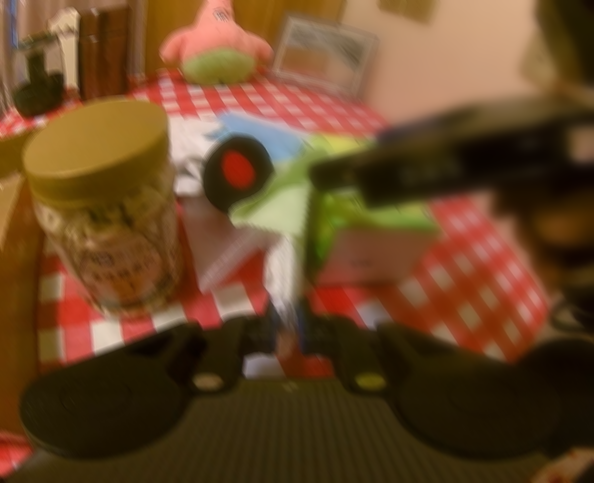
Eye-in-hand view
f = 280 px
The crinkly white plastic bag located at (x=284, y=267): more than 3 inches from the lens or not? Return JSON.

{"result": true}

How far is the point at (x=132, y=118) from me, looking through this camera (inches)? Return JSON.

{"result_in": 5.1}

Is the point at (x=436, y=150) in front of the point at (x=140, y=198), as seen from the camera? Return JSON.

{"result": true}

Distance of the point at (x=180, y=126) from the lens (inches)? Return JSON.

{"result_in": 11.9}

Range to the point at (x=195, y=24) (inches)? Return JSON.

{"result_in": 17.0}

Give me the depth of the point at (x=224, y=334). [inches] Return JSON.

{"result_in": 3.3}

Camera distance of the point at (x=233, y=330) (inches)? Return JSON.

{"result_in": 3.5}

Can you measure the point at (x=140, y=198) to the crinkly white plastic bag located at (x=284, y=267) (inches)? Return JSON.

{"result_in": 3.3}

